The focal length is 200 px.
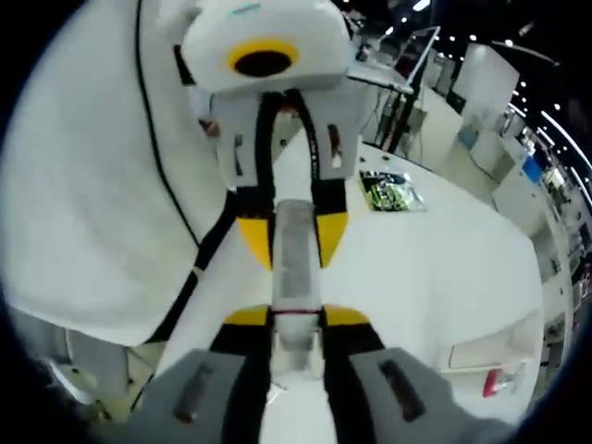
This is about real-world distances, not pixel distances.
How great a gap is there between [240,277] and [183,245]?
0.091 metres

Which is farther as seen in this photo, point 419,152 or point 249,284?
point 419,152

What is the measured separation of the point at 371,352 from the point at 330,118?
0.394 feet

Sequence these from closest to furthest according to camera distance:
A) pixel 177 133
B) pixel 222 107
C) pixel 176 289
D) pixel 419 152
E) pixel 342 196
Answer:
1. pixel 222 107
2. pixel 342 196
3. pixel 177 133
4. pixel 176 289
5. pixel 419 152

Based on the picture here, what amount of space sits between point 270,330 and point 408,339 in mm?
251

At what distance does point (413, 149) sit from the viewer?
1.633 m

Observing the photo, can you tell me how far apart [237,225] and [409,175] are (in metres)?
0.427

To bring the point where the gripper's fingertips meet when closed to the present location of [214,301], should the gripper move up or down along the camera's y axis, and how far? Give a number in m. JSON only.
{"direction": "down", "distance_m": 0.056}

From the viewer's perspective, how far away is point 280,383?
17.5cm

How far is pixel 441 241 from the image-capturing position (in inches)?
12.65

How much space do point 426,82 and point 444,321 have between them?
5.256 meters

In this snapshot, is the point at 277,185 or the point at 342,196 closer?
the point at 342,196

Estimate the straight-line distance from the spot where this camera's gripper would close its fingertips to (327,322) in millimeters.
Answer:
41

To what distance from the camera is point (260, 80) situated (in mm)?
75

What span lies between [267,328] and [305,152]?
16.07 inches

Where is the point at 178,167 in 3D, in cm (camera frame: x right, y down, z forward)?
(-14.2, -6.2, 19.5)

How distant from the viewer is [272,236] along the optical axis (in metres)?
0.138

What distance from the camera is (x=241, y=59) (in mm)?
57

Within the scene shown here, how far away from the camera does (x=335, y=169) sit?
0.388 ft

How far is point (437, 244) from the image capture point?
12.45 inches

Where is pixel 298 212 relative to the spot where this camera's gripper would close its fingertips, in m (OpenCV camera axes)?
(-0.011, -0.061, 0.016)

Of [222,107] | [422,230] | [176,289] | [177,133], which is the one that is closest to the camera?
[222,107]

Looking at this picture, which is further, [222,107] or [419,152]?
[419,152]

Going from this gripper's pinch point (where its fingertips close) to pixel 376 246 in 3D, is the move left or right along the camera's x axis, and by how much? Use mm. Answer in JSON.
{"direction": "right", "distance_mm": 120}

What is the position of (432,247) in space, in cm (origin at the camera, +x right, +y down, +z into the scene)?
(26.5, 5.4, 31.1)

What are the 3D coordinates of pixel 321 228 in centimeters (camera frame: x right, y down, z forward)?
(1.7, 0.6, 13.7)

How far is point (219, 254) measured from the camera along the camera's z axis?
271mm
